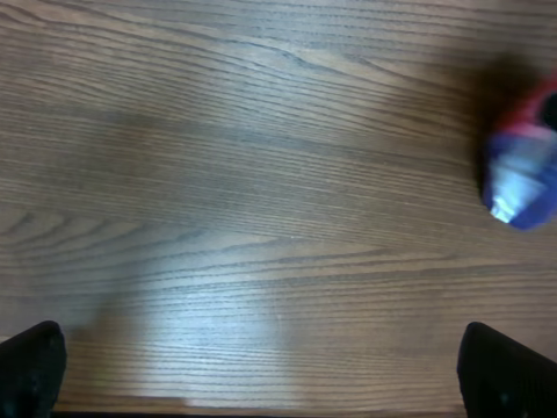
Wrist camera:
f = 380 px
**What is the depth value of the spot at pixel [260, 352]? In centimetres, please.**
I'd estimate 38.0 cm.

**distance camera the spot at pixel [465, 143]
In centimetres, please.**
Looks like 35.5 cm.

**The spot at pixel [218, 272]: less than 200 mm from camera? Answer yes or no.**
no

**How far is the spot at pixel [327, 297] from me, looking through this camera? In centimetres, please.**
About 37.6 cm.

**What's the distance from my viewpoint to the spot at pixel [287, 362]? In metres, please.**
Estimated at 0.390 m.

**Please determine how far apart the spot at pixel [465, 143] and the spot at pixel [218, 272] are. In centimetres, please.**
roughly 25.7 cm

